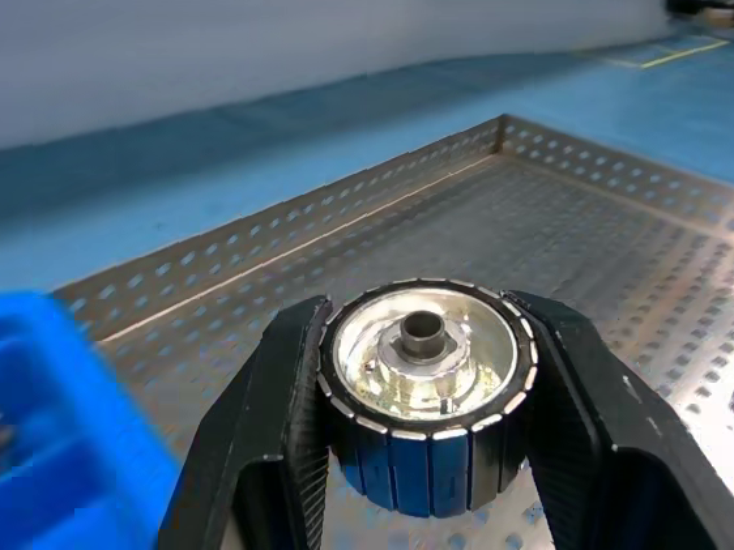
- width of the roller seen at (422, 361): 3 cm
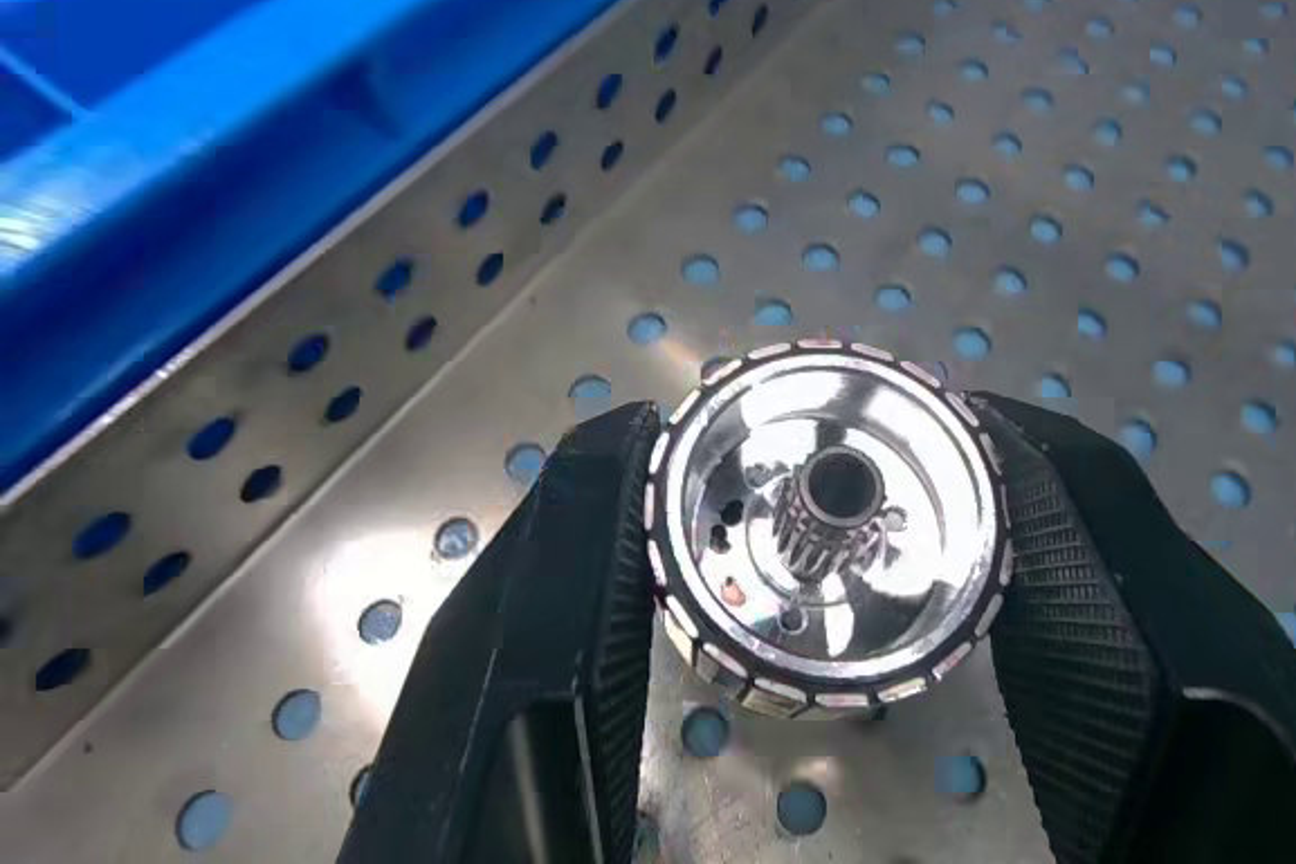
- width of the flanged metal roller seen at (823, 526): 3 cm
